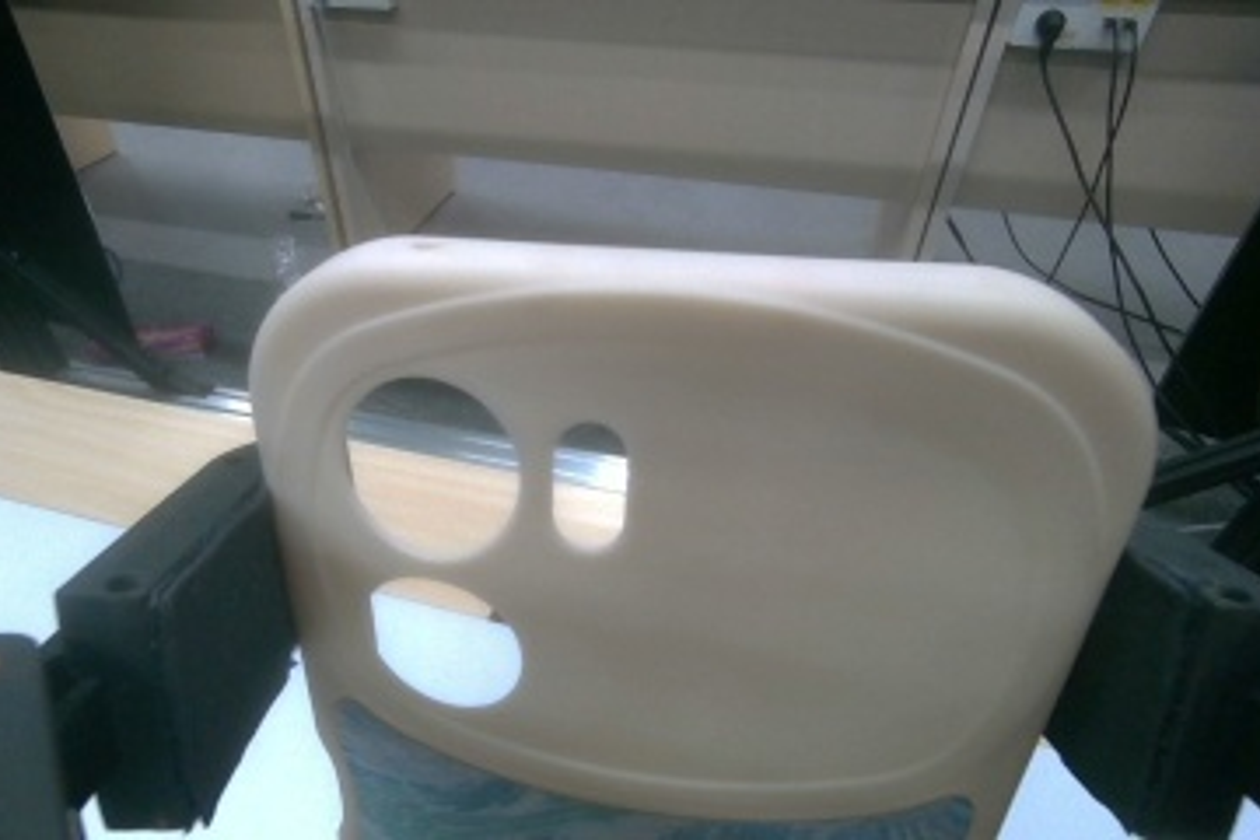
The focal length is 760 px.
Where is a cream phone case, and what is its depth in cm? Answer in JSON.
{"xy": [796, 526], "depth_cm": 6.9}
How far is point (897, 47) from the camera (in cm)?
118.1
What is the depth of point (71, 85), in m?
1.672
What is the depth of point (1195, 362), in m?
1.055
